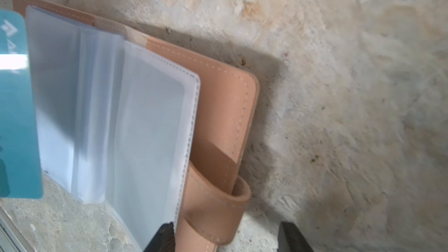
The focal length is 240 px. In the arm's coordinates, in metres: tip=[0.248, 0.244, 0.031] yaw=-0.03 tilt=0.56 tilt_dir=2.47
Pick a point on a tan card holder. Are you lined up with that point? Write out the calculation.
Tan card holder: pixel (217, 192)
Spot straight below the gripper: (230, 231)
Offset right in the image ~ -0.004 m
Offset up in the image ~ 0.015 m
Image right, in the arm's axes = (cos(yaw), sin(yaw)) = (cos(-0.03), sin(-0.03)) = (1.000, -0.030)
Image up, in the arm's axes = (-sin(yaw), cos(yaw)) = (0.030, 1.000)
Move = offset right * image right + offset up * image up = -0.004 * (1.000, -0.030) + 0.015 * (0.030, 1.000) = (-0.004, 0.015) m
Goal = tip + move = (0.248, 0.244) + (-0.004, 0.015) = (0.244, 0.259) m
Distance to move = sqrt((-0.004)**2 + 0.015**2) = 0.016 m
Lined up (within 0.02 m)? 0.016 < 0.02, so yes
